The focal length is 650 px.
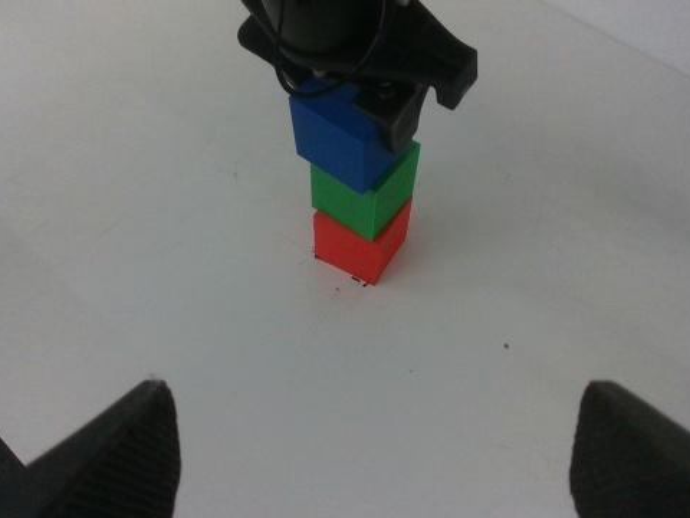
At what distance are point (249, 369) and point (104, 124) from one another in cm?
25.6

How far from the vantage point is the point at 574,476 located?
120 millimetres

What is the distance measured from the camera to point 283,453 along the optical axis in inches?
15.84

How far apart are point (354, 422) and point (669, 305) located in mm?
240

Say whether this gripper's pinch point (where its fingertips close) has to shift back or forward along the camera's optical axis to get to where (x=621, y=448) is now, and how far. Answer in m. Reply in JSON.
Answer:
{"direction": "back", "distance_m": 0.018}

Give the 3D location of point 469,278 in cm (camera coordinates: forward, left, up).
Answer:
(47.1, -9.0, -1.4)

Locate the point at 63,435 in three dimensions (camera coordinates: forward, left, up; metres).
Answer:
(0.406, 0.175, -0.110)

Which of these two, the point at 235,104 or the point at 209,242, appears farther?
the point at 235,104

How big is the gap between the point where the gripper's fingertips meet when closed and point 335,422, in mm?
304

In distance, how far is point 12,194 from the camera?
504 mm

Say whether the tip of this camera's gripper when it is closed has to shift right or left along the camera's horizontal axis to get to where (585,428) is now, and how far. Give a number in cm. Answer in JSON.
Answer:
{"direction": "right", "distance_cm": 3.6}

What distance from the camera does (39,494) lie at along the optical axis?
0.078m

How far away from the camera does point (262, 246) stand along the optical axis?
18.97 inches

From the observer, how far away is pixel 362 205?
39.7cm

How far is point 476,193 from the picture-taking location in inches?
20.22

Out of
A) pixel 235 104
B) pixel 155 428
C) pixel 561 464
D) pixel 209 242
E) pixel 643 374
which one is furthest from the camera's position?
pixel 235 104

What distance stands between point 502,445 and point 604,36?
41.4cm

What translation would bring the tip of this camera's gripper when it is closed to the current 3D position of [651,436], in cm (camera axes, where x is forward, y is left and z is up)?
(-2.5, -3.8, 0.6)

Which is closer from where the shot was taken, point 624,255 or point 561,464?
point 561,464

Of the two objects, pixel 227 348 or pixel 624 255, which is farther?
pixel 624 255

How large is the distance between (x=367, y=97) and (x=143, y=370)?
241mm

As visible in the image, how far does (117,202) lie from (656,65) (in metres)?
0.487

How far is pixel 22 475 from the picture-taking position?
0.083 meters

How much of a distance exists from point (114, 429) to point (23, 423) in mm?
366

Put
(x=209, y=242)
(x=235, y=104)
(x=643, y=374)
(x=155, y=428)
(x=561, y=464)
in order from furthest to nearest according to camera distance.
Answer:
(x=235, y=104)
(x=209, y=242)
(x=643, y=374)
(x=561, y=464)
(x=155, y=428)

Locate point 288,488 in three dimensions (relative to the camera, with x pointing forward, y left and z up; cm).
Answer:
(39.2, 3.4, -13.8)

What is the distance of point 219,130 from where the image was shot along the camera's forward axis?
0.542 m
